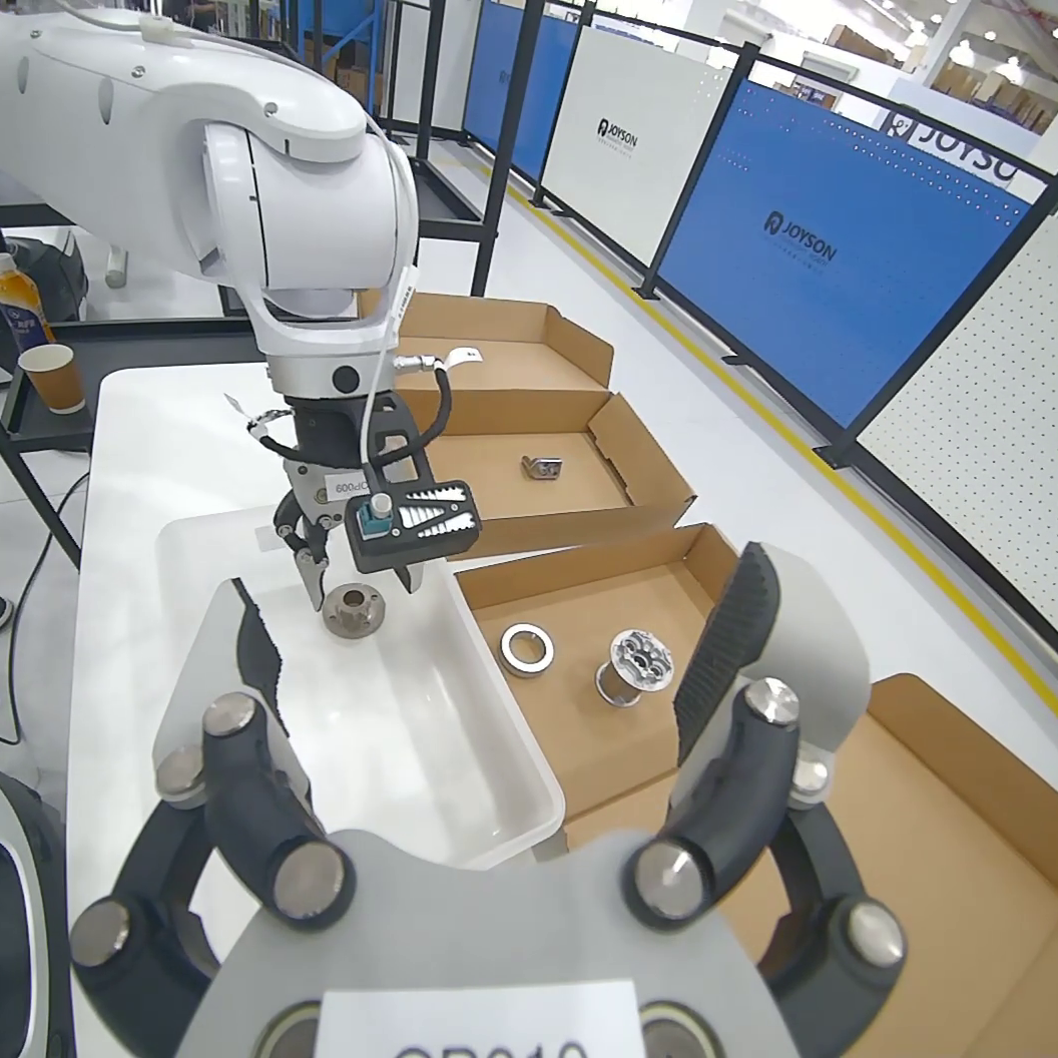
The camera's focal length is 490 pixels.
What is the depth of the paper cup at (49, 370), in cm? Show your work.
True span ≈ 9.6 cm
Edge pixels: (41, 344), (64, 414)
Span in the image = √((64 - 41)² + (414 - 344)²) = 74 px
Distance from the camera = focal length × true span / span in the image = 490 × 9.6 / 74 = 63.6 cm
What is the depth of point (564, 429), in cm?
65.5
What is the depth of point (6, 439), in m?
0.588
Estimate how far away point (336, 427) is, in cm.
28.5
